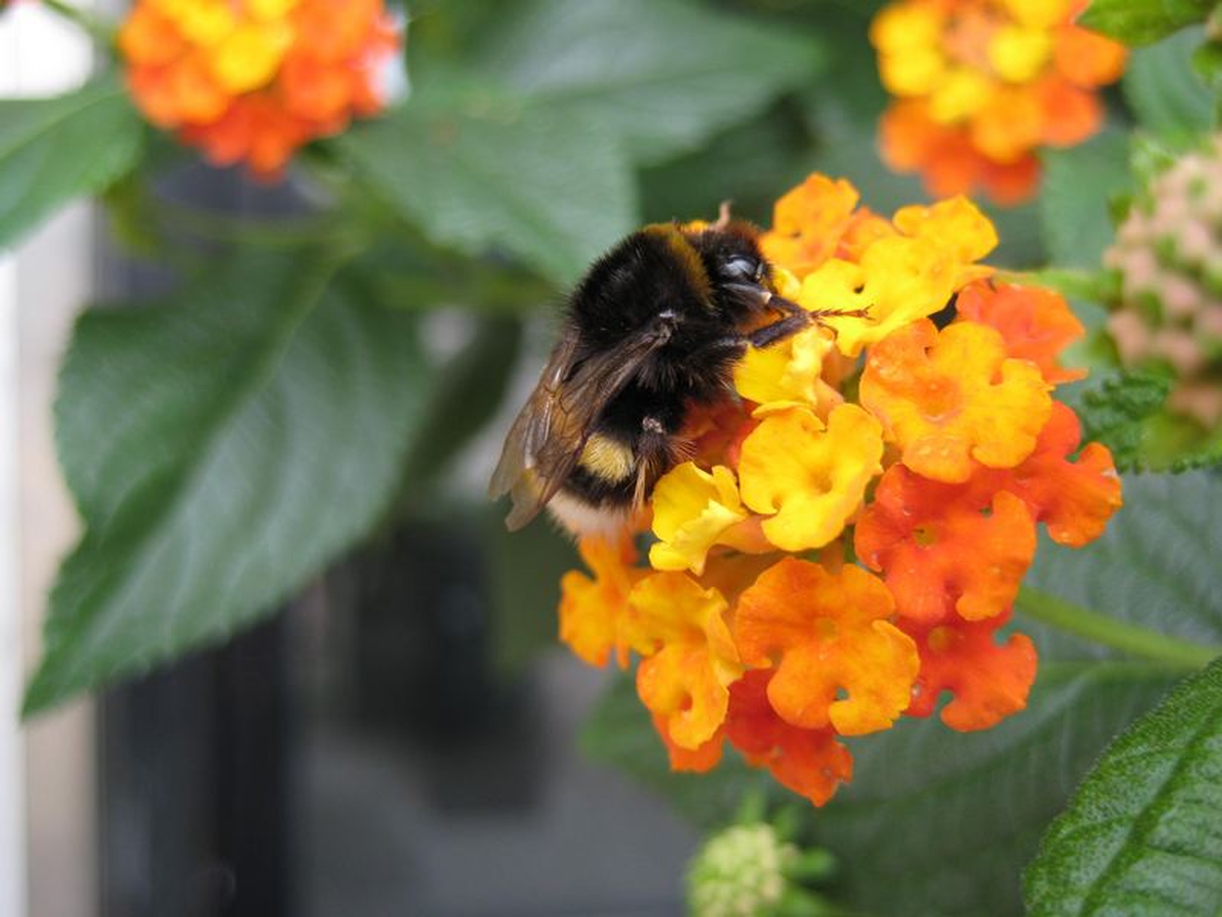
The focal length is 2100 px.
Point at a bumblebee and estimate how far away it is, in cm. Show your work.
Position in the image: (639, 370)
Opposite edges: (514, 529), (752, 226)
Size in pixels = sqrt((752 - 514)^2 + (529 - 226)^2) = 385 px
Actual size: about 1.8 cm
Depth = focal length * actual size / size in pixels = 2100 * 1.8 / 385 = 9.8 cm
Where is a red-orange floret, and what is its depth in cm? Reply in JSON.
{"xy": [946, 546], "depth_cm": 8.7}
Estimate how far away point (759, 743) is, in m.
0.092
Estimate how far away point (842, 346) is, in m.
0.091
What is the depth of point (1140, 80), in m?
0.138
